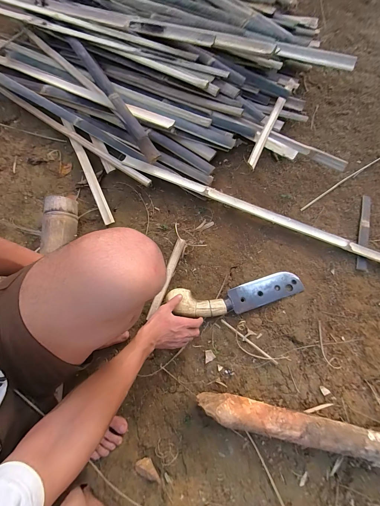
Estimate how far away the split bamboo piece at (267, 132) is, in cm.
67.9
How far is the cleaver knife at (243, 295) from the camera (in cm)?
63.9
